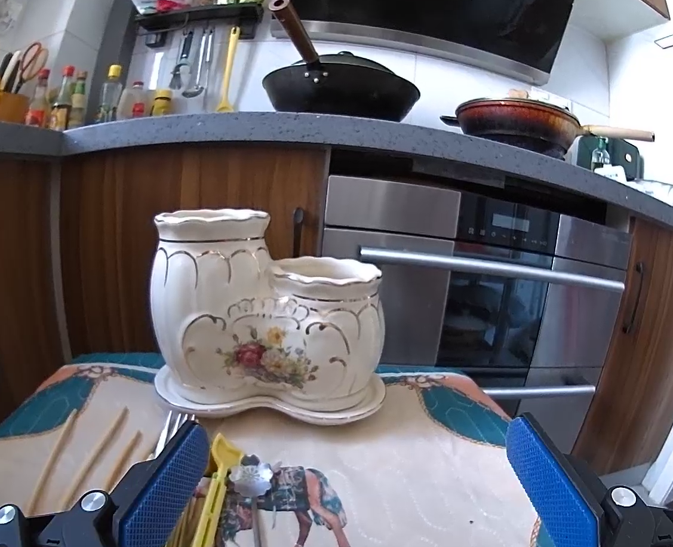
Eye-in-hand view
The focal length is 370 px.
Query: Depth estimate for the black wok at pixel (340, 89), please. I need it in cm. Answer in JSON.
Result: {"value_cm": 67.4}
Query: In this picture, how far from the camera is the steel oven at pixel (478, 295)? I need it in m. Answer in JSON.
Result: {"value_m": 0.567}
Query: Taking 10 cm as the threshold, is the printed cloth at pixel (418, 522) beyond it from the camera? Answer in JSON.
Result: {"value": true}
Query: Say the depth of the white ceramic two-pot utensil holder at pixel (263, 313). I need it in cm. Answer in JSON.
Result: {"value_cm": 23.7}
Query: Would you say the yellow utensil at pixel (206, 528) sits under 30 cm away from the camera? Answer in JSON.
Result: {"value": true}
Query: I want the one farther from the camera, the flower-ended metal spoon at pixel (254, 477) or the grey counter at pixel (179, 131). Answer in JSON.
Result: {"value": "grey counter"}
